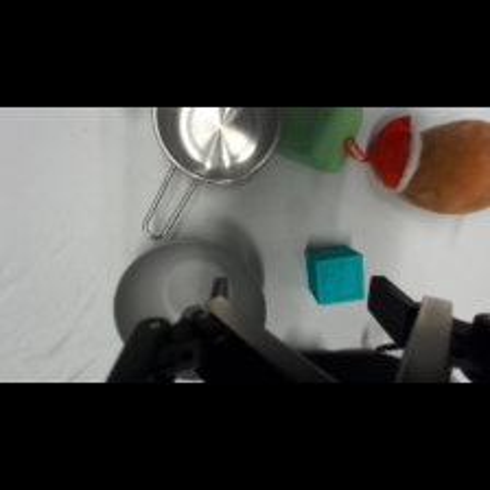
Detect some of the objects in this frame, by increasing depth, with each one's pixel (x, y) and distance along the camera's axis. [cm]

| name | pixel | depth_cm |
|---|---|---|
| brown plush toy | [445, 169] | 26.2 |
| green block | [311, 136] | 31.4 |
| teal cube | [335, 274] | 31.5 |
| stainless steel pan | [215, 145] | 31.8 |
| gray bowl | [171, 278] | 35.3 |

